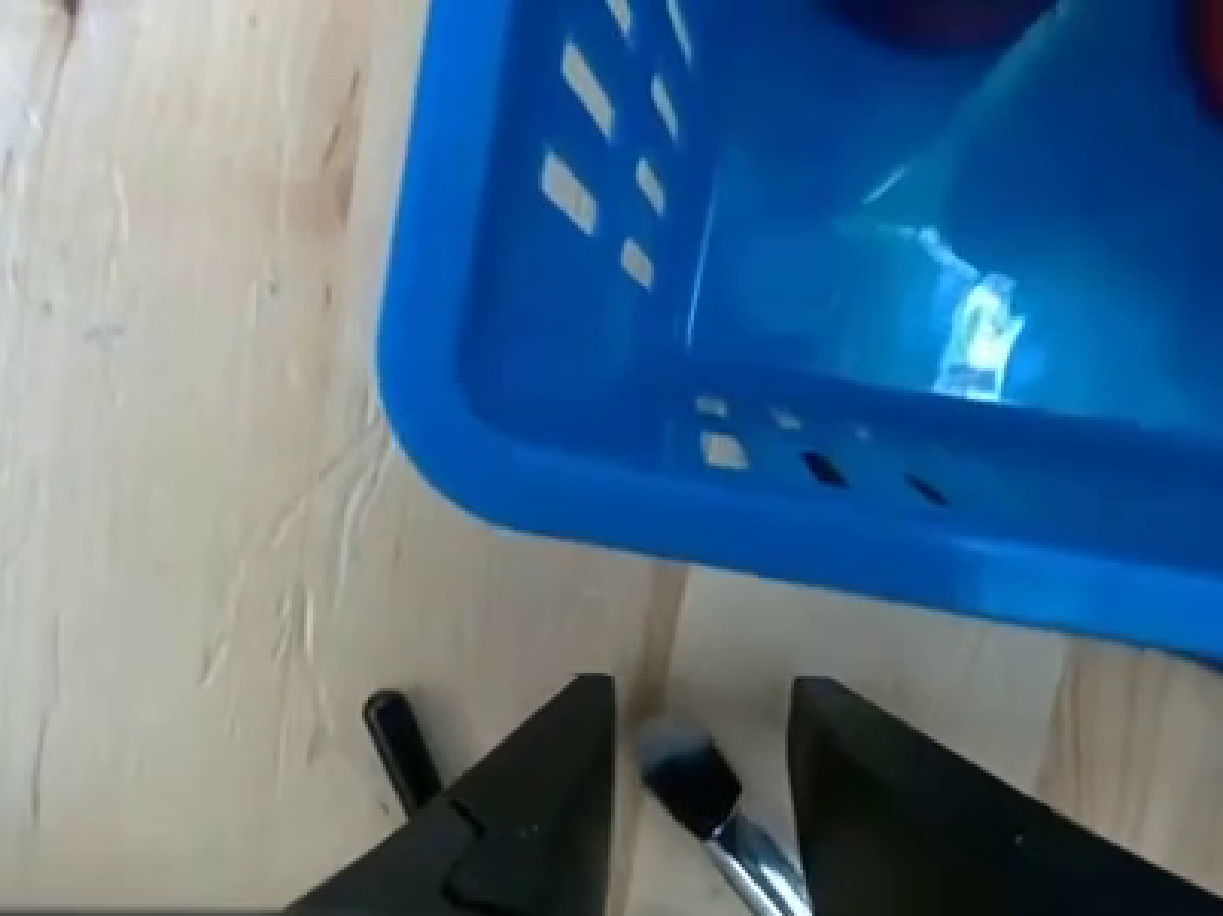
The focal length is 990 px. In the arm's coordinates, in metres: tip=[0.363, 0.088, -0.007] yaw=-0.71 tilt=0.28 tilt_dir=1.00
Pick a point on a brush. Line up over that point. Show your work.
Brush: pixel (682, 765)
Spot straight below the gripper: (707, 707)
Gap right in the image ≈ -0.003 m
Gap up in the image ≈ -0.006 m
Image right, in the arm's axes = (cos(yaw), sin(yaw)) = (cos(-0.71), sin(-0.71)) = (0.758, -0.652)
Image up, in the arm's axes = (-sin(yaw), cos(yaw)) = (0.652, 0.758)
Move = gap right × image right + gap up × image up = -0.003 × (0.758, -0.652) + (-0.006) × (0.652, 0.758) = (-0.006, -0.003) m
Goal = tip + move = (0.363, 0.088) + (-0.006, -0.003) = (0.357, 0.085) m
Distance to move = √((-0.006)² + (-0.003)²) = 0.007 m
Already lined up (within 0.02 m)? 0.007 < 0.02, so yes
